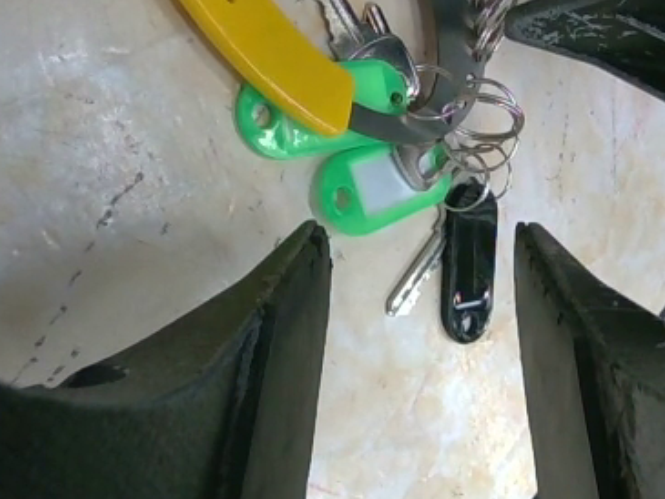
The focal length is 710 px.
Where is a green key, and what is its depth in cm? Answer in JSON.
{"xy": [363, 193], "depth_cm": 18.4}
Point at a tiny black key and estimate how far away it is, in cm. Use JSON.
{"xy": [469, 254], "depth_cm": 21.4}
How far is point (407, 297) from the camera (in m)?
0.199
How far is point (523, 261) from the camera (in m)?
0.139
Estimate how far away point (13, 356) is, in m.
0.128
